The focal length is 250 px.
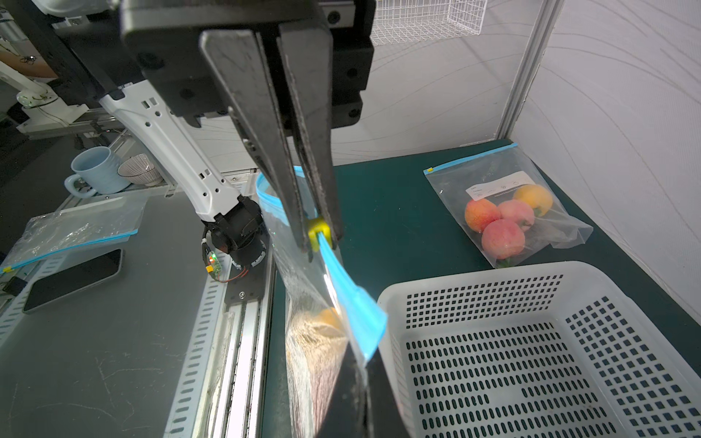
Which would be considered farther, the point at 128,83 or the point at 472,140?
the point at 472,140

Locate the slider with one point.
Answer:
(318, 231)

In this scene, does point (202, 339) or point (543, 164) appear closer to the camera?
point (202, 339)

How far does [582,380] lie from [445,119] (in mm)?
616

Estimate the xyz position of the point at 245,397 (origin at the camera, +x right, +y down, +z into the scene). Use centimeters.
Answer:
(-17.2, 26.0, 37.3)

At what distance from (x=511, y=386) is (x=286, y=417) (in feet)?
1.104

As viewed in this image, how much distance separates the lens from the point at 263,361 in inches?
15.98

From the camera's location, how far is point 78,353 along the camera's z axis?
0.421m

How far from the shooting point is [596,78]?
0.544 metres

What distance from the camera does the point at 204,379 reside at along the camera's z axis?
0.390m

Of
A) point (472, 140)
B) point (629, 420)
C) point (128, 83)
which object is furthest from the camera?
point (472, 140)

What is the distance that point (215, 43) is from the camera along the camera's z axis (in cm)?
9.3

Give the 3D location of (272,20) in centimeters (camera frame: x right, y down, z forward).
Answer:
(-3.4, -7.1, 9.7)

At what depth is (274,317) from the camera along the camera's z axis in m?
0.457

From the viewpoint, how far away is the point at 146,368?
0.404 metres

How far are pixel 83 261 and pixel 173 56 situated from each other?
0.716m

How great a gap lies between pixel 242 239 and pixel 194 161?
147mm

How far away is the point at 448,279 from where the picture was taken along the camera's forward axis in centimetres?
36.9
